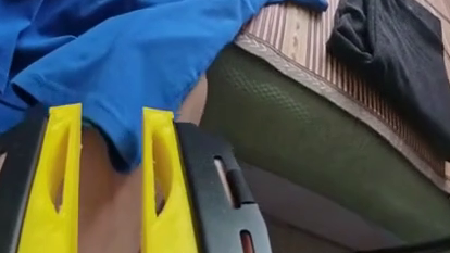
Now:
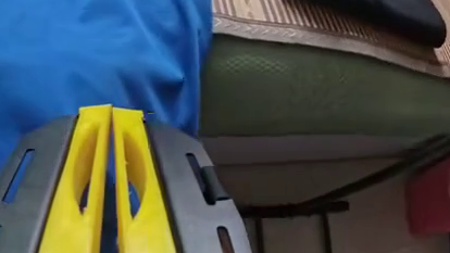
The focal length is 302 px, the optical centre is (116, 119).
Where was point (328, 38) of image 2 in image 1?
[353, 105]
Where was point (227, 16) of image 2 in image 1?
[273, 47]
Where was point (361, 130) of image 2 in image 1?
[350, 204]
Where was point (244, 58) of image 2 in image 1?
[272, 87]
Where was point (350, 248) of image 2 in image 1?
out of view
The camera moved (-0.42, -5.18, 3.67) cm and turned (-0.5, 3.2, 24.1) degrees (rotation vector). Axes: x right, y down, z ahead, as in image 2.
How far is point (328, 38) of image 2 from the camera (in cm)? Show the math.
Match in image 1: (353, 105)
Lens distortion: too large to triangulate
Depth ≈ 36.7 cm
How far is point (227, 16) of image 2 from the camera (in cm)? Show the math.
Match in image 1: (273, 47)
Lens distortion: too large to triangulate
Depth ≈ 38.0 cm
